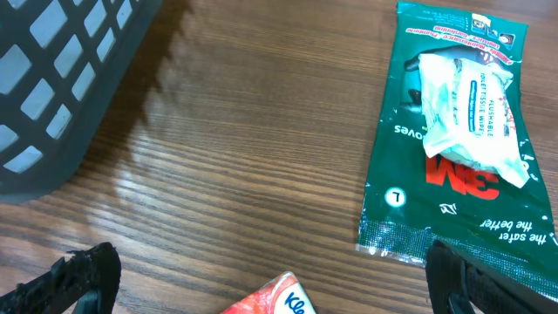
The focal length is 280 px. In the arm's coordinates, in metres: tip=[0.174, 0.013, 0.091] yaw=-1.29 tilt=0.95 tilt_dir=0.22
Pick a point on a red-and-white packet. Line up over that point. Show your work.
Red-and-white packet: pixel (277, 301)
Where the gripper would land: (264, 282)
Error right in the picture: about 0.008 m
Error up in the picture: about -0.012 m
Picture right, in the arm's axes = (cos(yaw), sin(yaw)) = (cos(-1.29), sin(-1.29)) = (0.277, -0.961)
Picture up, in the arm's axes = (-sin(yaw), cos(yaw)) = (0.961, 0.277)
Move = error right * picture right + error up * picture up = 0.008 * (0.277, -0.961) + (-0.012) * (0.961, 0.277) = (-0.009, -0.011) m
New position = tip + move = (0.174, 0.013) + (-0.009, -0.011) = (0.165, 0.002) m
Distance to move = sqrt((-0.009)^2 + (-0.011)^2) = 0.014 m
Lined up before the move (within 0.02 m)? 0.014 < 0.02, so yes
